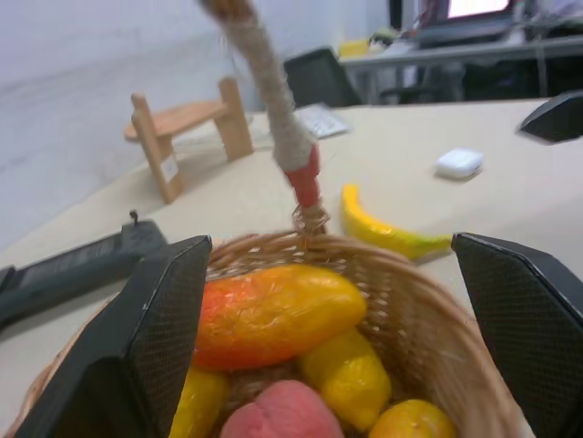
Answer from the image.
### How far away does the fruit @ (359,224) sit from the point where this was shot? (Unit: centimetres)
That's 38.3 centimetres.

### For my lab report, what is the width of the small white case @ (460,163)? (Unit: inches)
About 2.2 inches.

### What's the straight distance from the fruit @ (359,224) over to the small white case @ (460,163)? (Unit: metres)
It comes to 0.170 metres.

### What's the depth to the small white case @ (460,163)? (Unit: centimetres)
44.6 centimetres, roughly.

